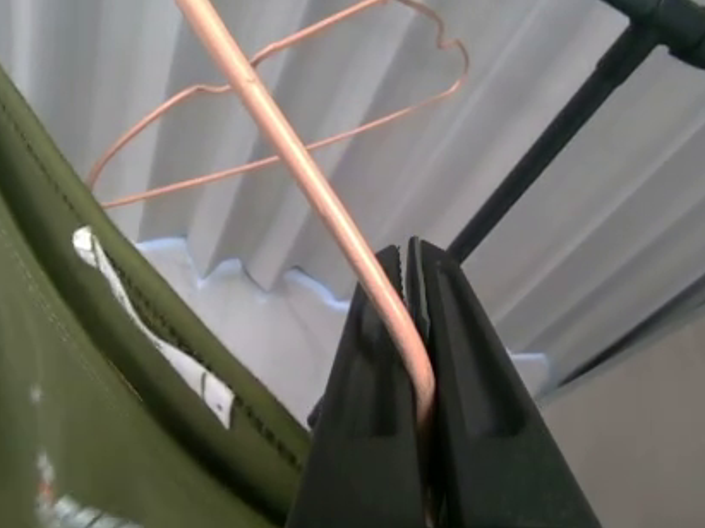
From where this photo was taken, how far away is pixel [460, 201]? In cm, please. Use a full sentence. The depth of pixel [460, 201] is 132 centimetres.
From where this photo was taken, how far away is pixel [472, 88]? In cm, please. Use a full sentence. The depth of pixel [472, 88] is 111 centimetres.
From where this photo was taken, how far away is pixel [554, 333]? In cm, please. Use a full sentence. The depth of pixel [554, 333] is 168 centimetres.
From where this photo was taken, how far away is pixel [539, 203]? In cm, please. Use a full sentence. The depth of pixel [539, 203] is 130 centimetres.
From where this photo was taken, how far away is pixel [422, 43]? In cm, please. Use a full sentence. The depth of pixel [422, 43] is 104 centimetres.
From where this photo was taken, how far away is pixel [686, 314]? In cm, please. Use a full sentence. The depth of pixel [686, 314] is 141 centimetres.
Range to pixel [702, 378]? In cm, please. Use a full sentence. The distance from the camera to pixel [702, 378] is 128 centimetres.
